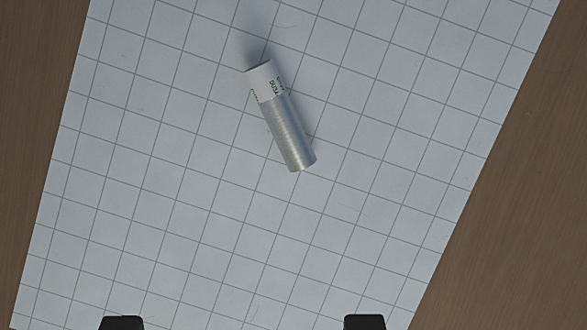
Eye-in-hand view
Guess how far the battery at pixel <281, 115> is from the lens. roughly 318 mm
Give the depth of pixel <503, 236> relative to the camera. roughly 357 mm
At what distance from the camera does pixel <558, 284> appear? roughly 366 mm
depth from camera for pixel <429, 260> roughly 361 mm
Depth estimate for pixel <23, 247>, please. roughly 361 mm
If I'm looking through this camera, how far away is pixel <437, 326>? roughly 375 mm
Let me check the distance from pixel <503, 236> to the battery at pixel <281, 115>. roughly 163 mm
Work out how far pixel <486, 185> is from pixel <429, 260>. roughly 60 mm
